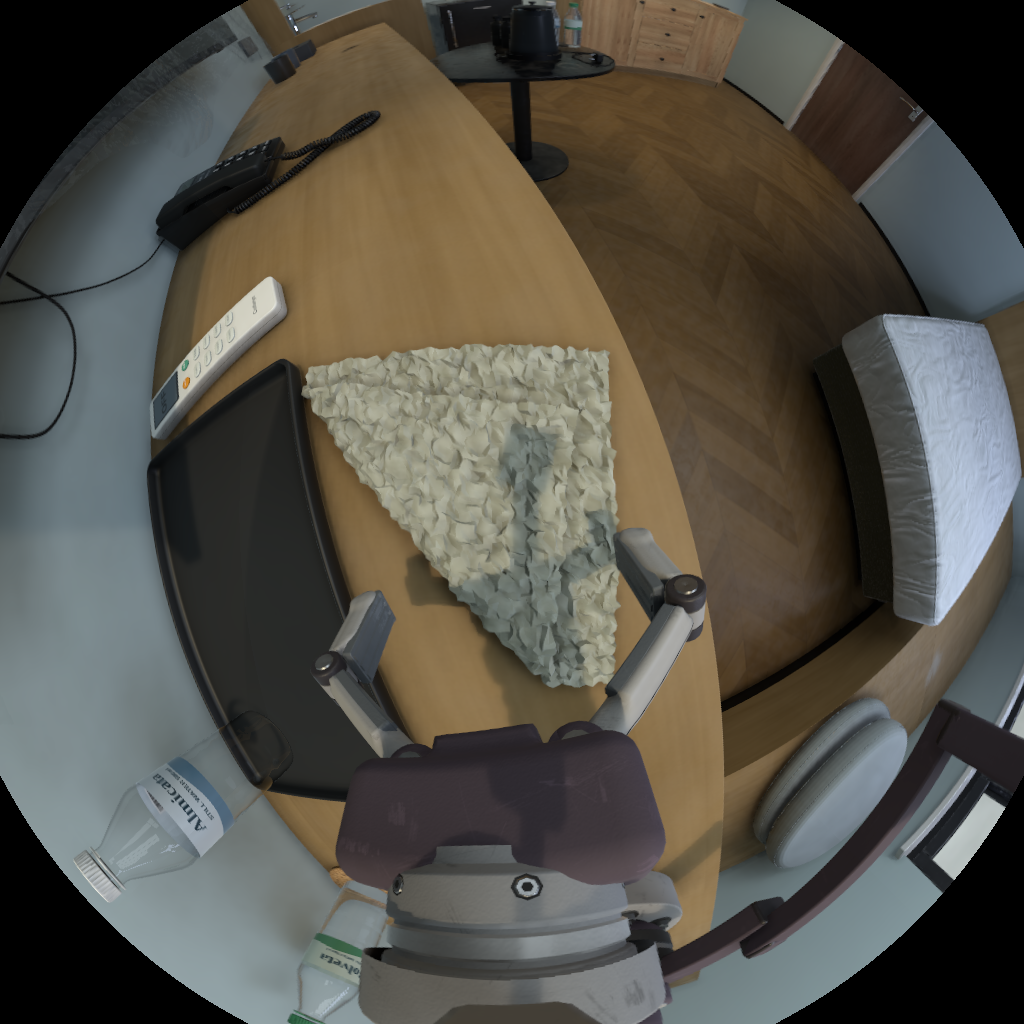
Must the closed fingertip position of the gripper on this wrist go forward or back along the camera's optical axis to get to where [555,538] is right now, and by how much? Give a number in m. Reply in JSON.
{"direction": "forward", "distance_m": 0.050}

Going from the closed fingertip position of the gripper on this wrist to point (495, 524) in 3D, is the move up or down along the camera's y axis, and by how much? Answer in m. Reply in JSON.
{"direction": "up", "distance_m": 0.019}

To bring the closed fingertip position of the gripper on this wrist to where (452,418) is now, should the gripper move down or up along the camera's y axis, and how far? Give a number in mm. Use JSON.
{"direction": "up", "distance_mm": 76}

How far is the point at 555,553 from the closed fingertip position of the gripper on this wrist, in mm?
60

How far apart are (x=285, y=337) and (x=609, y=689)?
295 millimetres

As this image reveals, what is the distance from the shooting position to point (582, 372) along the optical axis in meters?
0.18

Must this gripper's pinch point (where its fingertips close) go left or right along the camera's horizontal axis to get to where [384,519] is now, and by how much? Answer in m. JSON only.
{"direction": "left", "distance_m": 0.071}

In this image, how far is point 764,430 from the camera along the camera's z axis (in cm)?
89.5

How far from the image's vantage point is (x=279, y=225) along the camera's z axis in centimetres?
20.7

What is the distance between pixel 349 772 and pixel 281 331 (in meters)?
0.35

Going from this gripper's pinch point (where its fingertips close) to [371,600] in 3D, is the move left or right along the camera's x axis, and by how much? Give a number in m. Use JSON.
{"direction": "left", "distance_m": 0.047}

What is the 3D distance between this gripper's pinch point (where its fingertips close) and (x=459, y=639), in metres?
0.09

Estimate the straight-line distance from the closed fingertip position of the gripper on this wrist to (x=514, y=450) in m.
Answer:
0.08

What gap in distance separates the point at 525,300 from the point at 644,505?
147 mm

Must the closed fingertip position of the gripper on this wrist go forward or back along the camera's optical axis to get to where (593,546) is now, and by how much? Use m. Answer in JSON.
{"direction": "forward", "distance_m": 0.058}

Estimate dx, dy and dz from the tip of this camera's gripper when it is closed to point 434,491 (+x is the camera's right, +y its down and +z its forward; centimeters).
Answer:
(-3.5, -3.7, 5.3)

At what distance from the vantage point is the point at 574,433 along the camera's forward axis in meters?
0.19

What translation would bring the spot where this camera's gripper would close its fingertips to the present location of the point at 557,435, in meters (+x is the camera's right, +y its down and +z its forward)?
(0.030, -0.066, 0.054)

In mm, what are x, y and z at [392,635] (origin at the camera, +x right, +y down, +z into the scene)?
(-74, 77, 198)

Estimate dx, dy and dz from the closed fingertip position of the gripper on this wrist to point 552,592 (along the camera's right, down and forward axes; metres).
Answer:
(0.027, 0.016, 0.051)
